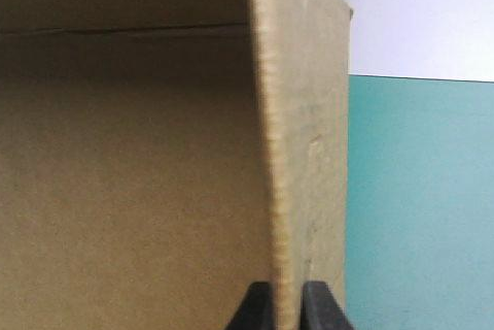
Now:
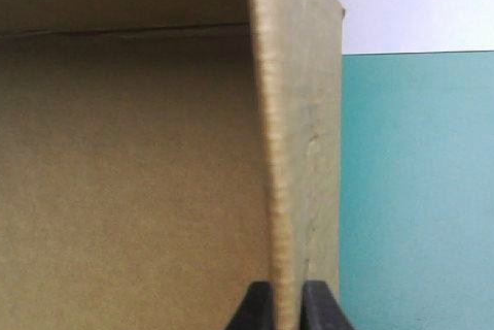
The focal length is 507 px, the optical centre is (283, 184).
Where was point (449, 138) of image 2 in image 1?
[443, 156]
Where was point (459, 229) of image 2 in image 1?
[446, 235]
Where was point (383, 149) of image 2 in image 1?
[383, 161]
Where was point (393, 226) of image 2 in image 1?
[388, 229]
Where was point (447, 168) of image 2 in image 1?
[439, 182]
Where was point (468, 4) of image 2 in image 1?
[468, 40]
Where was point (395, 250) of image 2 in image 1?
[388, 250]
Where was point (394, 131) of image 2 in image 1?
[394, 147]
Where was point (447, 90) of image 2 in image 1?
[444, 114]
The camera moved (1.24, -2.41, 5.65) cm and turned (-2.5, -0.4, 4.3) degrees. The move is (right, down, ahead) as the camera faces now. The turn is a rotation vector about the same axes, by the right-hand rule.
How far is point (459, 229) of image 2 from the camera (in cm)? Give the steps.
In image 1: (446, 235)
Lens distortion: small
Corrected for the turn = (446, 235) rotated by (2.5, 0.4, -4.3) degrees = (452, 200)
Disparity in y = 200 - 229 = -29 px
Pixels from centre = 200 - 184 = 16 px
Depth = (focal length × move down - pixels from centre × move ahead) / disparity = (507 × (-2.41) - 16 × 5.65) / (-29) = (-1221.87 - 90.4) / (-29) = -1312.27 / (-29) = 45.3 cm
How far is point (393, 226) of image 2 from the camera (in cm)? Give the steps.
In image 1: (388, 229)
Lens distortion: small
Corrected for the turn = (388, 229) rotated by (2.5, 0.4, -4.3) degrees = (394, 199)
Disparity in y = 199 - 226 = -27 px
Pixels from centre = 199 - 184 = 15 px
Depth = (focal length × move down - pixels from centre × move ahead) / disparity = (507 × (-2.41) - 15 × 5.65) / (-27) = (-1221.87 - 84.75) / (-27) = -1306.62 / (-27) = 48.4 cm
